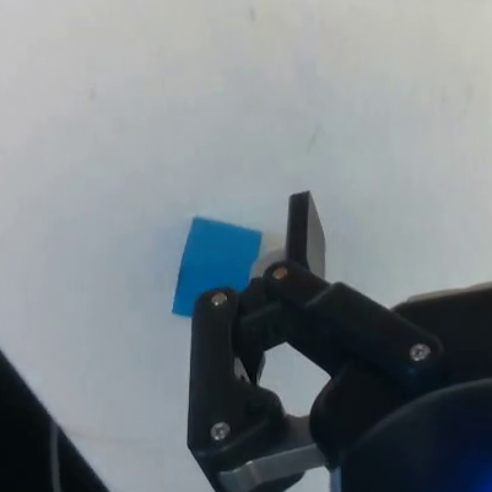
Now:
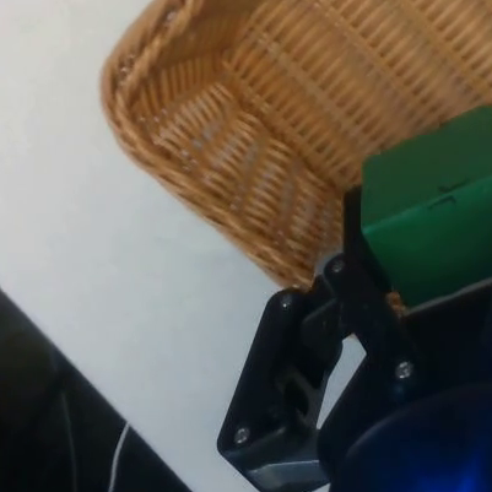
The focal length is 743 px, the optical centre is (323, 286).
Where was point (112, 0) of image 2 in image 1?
out of view
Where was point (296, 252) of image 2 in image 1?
out of view
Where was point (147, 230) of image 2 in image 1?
out of view
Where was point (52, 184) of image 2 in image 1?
out of view
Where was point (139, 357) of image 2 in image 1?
out of view
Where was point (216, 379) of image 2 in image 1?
out of view
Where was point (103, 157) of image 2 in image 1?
out of view
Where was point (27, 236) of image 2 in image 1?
out of view
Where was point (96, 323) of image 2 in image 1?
out of view
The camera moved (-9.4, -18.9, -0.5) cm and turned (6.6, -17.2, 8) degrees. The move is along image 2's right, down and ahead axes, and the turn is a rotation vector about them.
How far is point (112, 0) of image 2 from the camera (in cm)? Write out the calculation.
Same point in image 1: out of view, so can't triangulate
Depth by eye ≈ 34.9 cm
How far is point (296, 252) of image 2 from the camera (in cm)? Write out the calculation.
Same point in image 1: out of view, so can't triangulate
Depth by eye ≈ 34.8 cm
